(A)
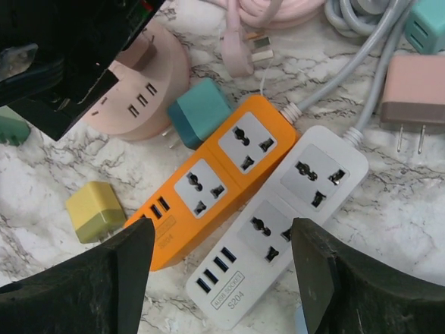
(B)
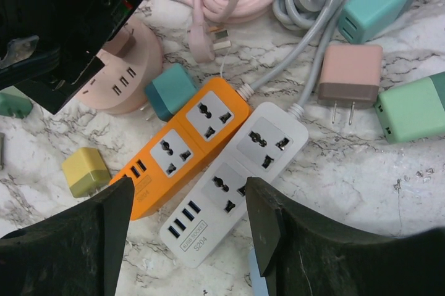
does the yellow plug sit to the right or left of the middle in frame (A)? left
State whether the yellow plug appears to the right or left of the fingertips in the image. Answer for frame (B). left
